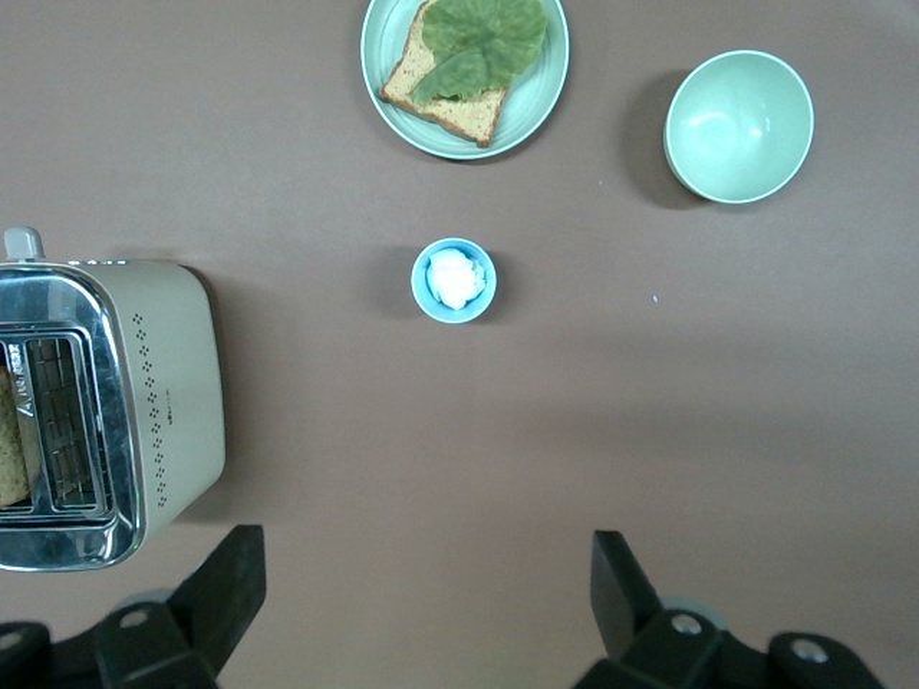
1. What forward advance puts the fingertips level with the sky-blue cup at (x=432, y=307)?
Something like 38.9 cm.
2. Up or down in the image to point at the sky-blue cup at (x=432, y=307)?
Looks like up.
